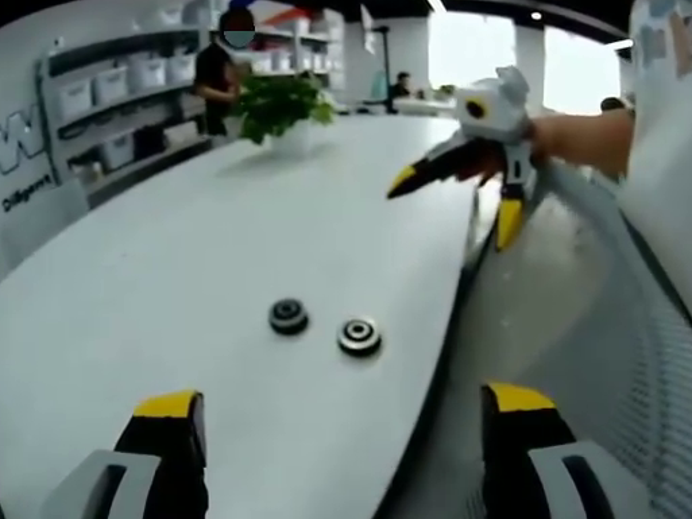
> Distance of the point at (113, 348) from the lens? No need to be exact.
Around 0.27 metres
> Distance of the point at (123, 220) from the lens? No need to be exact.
Around 0.63 metres
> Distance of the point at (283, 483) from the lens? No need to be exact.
Around 0.17 metres
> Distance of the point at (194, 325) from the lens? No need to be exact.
Around 0.31 metres
